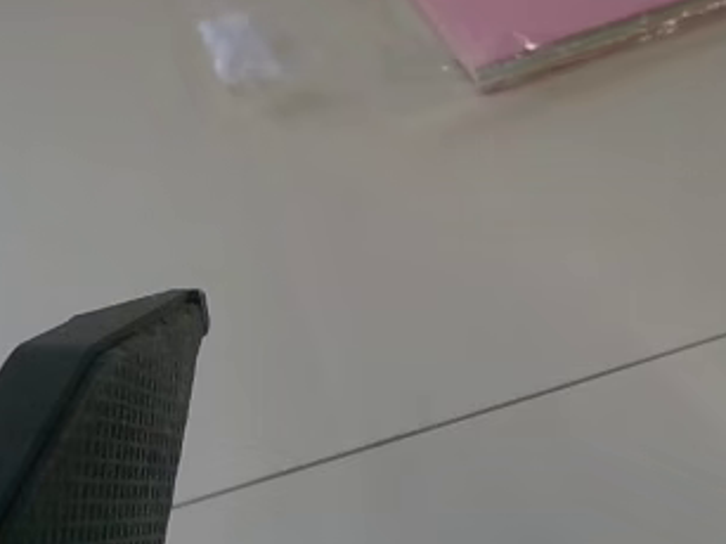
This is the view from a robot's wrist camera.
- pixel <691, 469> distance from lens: 22.4 centimeters
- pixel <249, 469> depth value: 24.7 centimeters
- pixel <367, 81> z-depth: 34.8 centimeters
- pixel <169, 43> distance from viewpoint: 38.5 centimeters
